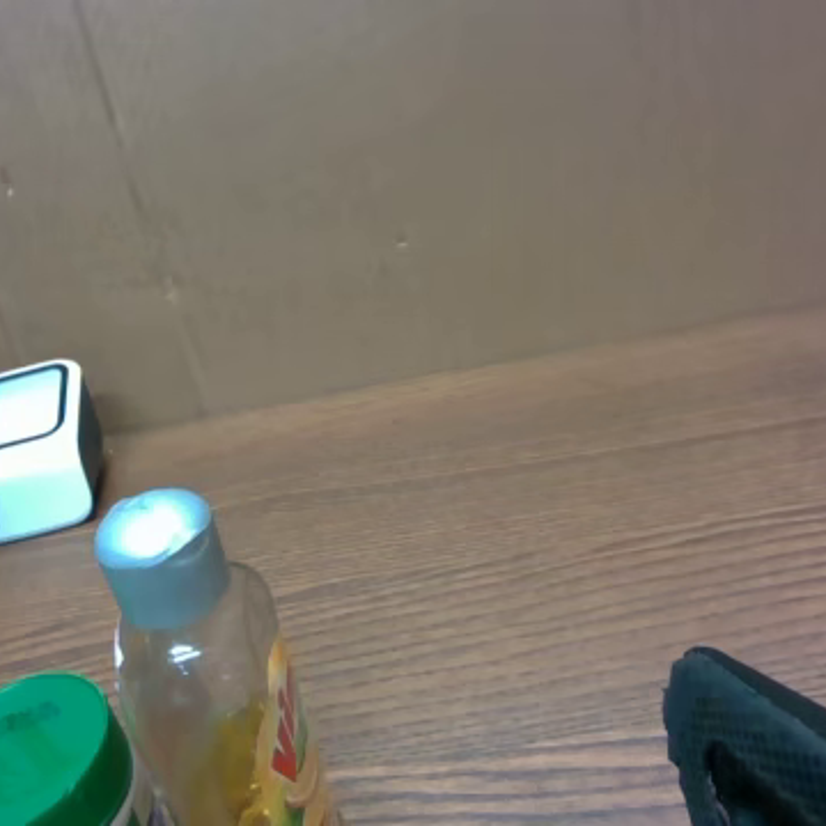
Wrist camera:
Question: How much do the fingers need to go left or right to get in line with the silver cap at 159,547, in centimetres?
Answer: Relative to the jaws, the side-to-side position of the silver cap at 159,547 is 3.8 centimetres to the left.

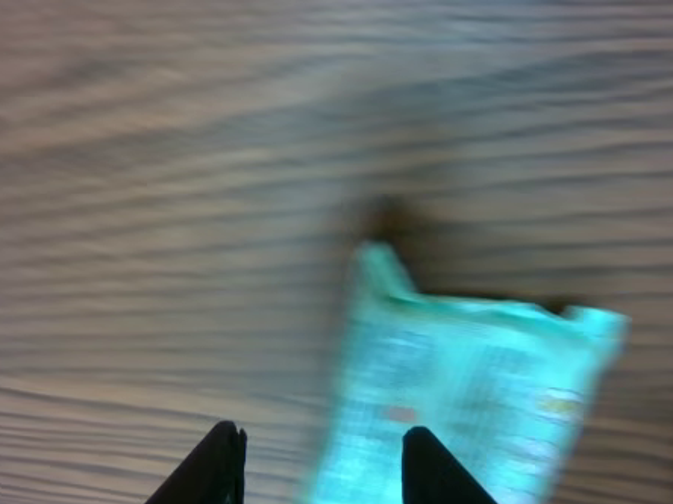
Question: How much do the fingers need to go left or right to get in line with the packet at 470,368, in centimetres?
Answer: Relative to the jaws, the side-to-side position of the packet at 470,368 is 3.9 centimetres to the right.

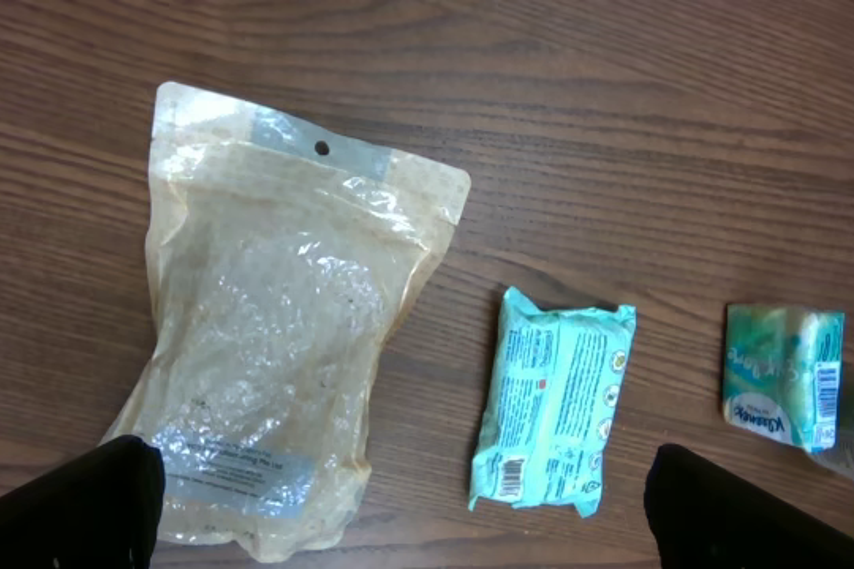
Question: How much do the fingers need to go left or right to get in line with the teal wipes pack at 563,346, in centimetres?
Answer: Relative to the jaws, the side-to-side position of the teal wipes pack at 563,346 is 8.9 centimetres to the right.

